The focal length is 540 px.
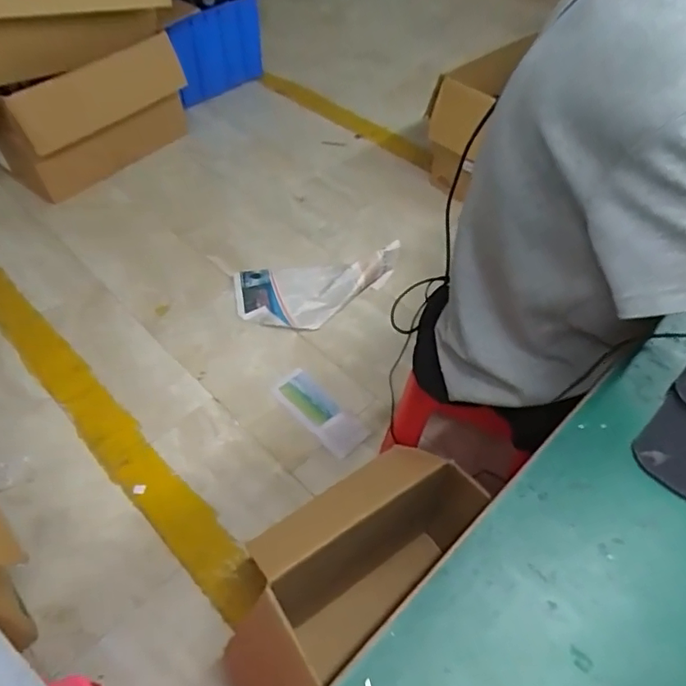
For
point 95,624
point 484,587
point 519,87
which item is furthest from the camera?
point 95,624

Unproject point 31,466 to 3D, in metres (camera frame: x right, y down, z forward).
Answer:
(-0.670, 0.266, 1.167)

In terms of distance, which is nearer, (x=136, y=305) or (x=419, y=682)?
(x=419, y=682)

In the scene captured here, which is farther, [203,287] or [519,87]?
[203,287]

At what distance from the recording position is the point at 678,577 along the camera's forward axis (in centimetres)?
41.1

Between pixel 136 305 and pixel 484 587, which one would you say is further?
pixel 136 305

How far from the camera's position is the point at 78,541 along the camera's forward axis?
1.095m

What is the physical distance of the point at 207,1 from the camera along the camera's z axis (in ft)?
5.625

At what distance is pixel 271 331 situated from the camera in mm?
1491

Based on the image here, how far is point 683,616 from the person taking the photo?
1.285 ft

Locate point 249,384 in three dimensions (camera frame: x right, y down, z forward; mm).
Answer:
(-240, 106, 1386)

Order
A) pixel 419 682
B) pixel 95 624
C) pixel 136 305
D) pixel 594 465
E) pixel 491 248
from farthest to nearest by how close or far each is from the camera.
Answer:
pixel 136 305 → pixel 95 624 → pixel 491 248 → pixel 594 465 → pixel 419 682

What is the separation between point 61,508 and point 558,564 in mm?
1054

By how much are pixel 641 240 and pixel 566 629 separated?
1.044 ft

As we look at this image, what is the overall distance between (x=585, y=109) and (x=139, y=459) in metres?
1.120

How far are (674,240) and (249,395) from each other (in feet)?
3.510

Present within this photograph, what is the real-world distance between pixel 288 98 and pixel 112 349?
3.860 feet

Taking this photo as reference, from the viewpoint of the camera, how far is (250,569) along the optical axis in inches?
44.08

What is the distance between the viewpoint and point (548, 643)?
38.8 centimetres

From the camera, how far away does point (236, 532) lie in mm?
1148

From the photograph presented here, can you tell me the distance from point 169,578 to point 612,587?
904 millimetres

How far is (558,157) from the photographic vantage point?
1.641ft

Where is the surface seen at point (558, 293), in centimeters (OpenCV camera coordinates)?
(25.1, -5.8, 63.3)
